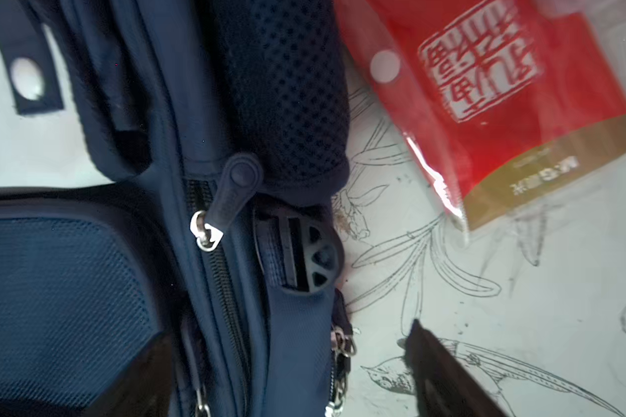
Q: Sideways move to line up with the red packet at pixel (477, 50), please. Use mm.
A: right 77
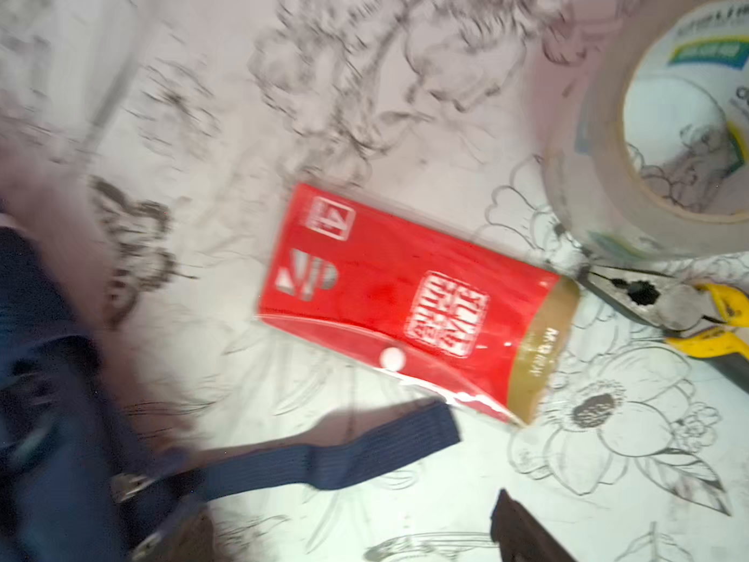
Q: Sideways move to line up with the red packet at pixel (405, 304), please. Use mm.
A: right 31
